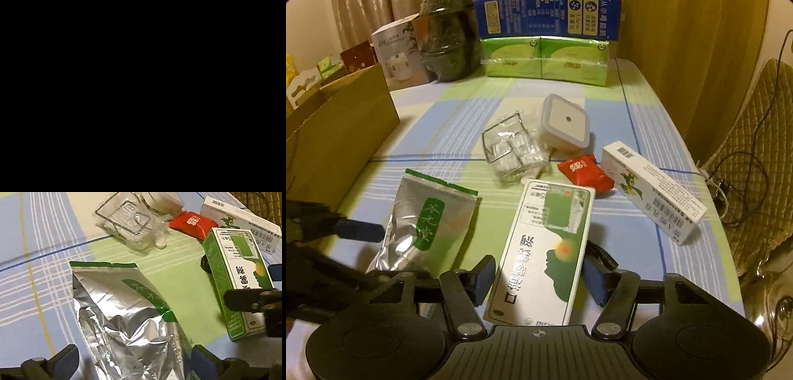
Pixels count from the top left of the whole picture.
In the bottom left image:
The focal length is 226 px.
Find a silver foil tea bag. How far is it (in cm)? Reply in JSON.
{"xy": [128, 319], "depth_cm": 13.5}
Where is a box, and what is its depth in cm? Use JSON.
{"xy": [237, 270], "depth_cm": 20.0}
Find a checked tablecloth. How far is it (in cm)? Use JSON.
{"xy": [19, 270], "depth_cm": 23.2}
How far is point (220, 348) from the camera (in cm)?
20.2
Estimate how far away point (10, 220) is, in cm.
28.0
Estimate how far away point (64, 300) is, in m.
0.218
